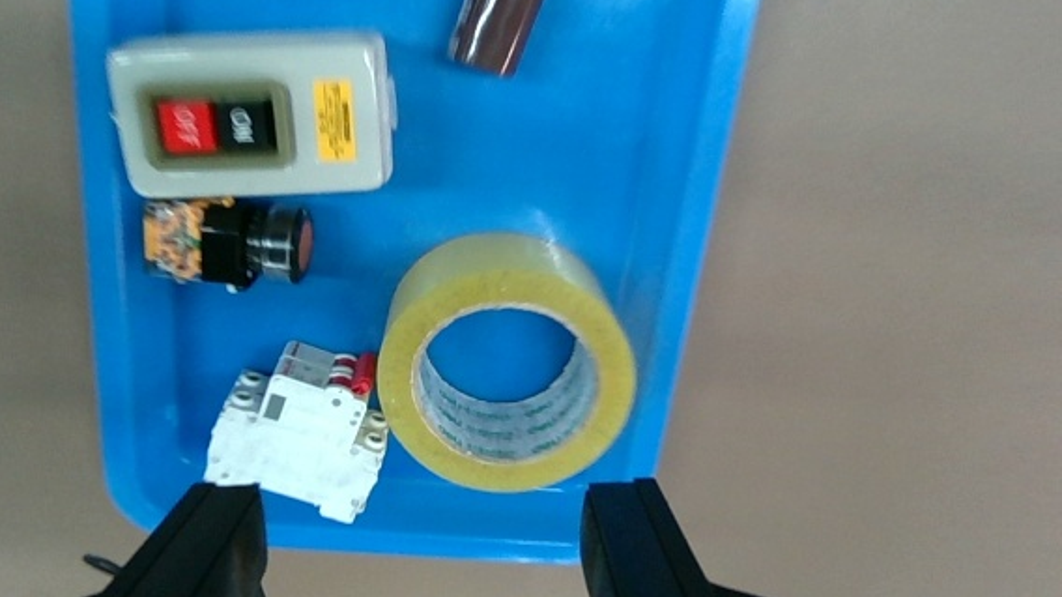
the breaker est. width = 0.075 meters
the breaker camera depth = 0.331 meters
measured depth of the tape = 0.360 meters
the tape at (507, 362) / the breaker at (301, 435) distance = 0.104 meters
